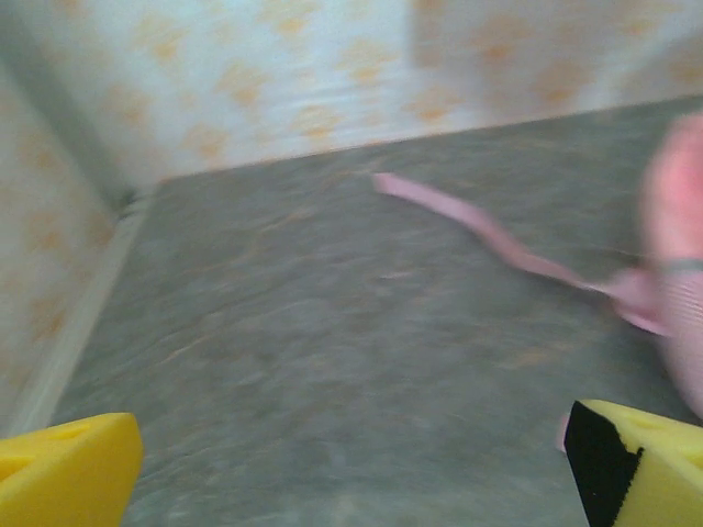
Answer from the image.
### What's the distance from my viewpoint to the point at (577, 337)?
Its depth is about 0.31 meters.

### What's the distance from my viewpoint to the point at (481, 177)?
Its depth is about 0.46 meters.

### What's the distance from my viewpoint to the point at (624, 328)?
Its depth is about 0.31 meters.

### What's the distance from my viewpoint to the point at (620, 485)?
Its depth is about 0.08 meters.

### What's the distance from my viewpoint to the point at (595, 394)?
Its depth is about 0.28 meters.

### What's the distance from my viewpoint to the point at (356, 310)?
Its depth is about 0.37 meters.

